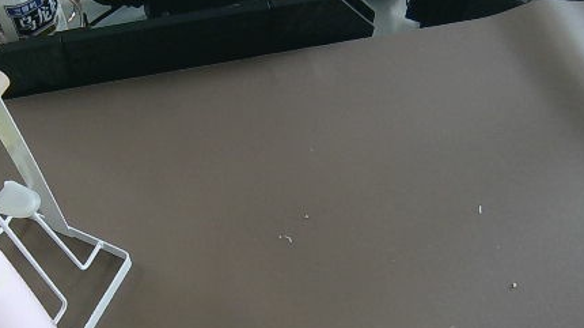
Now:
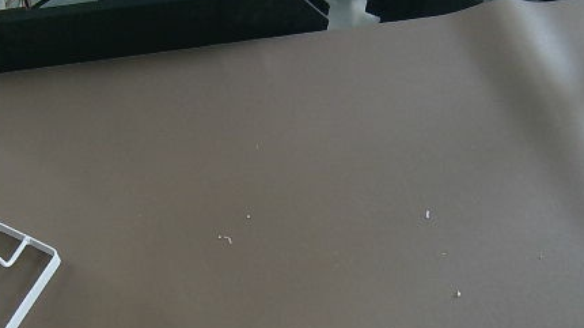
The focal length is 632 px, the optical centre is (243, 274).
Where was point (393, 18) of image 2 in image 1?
[434, 22]
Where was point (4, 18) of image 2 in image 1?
[71, 37]
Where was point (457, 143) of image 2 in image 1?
[505, 140]
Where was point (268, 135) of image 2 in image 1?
[321, 138]
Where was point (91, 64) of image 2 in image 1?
[150, 78]
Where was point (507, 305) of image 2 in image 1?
[562, 295]
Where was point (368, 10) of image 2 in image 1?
[408, 16]
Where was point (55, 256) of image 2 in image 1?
[127, 259]
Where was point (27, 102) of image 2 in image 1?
[92, 116]
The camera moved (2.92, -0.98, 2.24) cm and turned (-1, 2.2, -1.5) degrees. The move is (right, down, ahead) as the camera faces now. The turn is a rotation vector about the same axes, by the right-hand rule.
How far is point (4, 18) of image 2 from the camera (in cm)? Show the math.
In image 1: (71, 37)
Lens distortion: small
With the camera's turn undone = (71, 37) rotated by (1, -2.2, 1.5) degrees = (50, 17)
Shift in x = 50 - 4 = 46 px
Pixels from centre = 50 - 243 = -193 px
Depth = (focal length * move right - pixels from centre * move ahead) / shift = (632 * 2.92 - (-193) * 2.24) / 46 = (1845.44 - (-432.32)) / 46 = 2277.76 / 46 = 49.5 cm
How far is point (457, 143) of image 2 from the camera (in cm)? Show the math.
In image 1: (505, 140)
Lens distortion: small
With the camera's turn undone = (505, 140) rotated by (1, -2.2, 1.5) degrees = (481, 137)
Shift in x = 481 - 457 = 24 px
Pixels from centre = 481 - 243 = 238 px
Depth = (focal length * move right - pixels from centre * move ahead) / shift = (632 * 2.92 - 238 * 2.24) / 24 = (1845.44 - 533.12) / 24 = 1312.32 / 24 = 54.7 cm
